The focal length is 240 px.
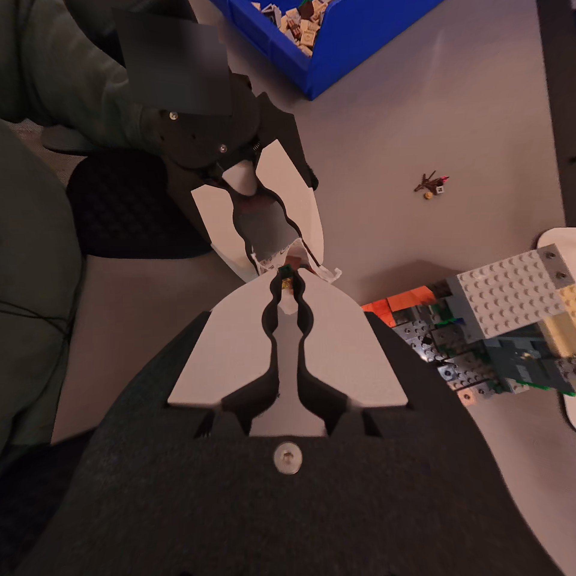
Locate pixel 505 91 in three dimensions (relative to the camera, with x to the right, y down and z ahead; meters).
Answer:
(0.284, -0.256, 0.315)

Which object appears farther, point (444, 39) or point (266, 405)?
point (444, 39)

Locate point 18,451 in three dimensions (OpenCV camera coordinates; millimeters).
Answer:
(-259, 157, 233)

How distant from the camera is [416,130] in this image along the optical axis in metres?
0.306

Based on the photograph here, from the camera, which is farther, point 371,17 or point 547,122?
point 547,122

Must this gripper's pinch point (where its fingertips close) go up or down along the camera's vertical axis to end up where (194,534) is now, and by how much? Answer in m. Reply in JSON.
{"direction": "down", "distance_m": 0.050}

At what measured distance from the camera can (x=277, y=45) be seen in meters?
0.267

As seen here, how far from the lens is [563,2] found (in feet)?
1.106

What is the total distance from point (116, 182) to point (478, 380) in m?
0.449

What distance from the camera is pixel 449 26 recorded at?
13.06 inches

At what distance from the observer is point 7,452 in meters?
0.225

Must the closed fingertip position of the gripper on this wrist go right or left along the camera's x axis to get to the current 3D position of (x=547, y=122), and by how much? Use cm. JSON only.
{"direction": "right", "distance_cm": 33.0}

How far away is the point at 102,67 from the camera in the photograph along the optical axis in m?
0.230

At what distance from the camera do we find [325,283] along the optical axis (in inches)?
4.46

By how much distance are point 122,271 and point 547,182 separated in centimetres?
51.7

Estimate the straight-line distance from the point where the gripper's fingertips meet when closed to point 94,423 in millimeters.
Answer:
272

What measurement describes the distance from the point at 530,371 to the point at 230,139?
315 millimetres

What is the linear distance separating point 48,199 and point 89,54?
0.469 ft

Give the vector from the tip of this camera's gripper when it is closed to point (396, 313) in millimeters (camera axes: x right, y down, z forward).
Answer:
(119, 36, 121)

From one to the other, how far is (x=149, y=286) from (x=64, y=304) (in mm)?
76

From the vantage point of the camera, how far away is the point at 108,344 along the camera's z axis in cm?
26.3

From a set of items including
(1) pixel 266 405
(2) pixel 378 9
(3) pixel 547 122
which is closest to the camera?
(1) pixel 266 405

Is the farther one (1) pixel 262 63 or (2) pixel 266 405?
(1) pixel 262 63

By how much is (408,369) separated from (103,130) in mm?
363

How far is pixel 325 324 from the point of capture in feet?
0.292

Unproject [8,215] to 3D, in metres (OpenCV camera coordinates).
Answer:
(-0.232, -0.060, 0.201)

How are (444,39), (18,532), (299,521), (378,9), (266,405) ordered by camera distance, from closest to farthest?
1. (299,521)
2. (266,405)
3. (18,532)
4. (378,9)
5. (444,39)
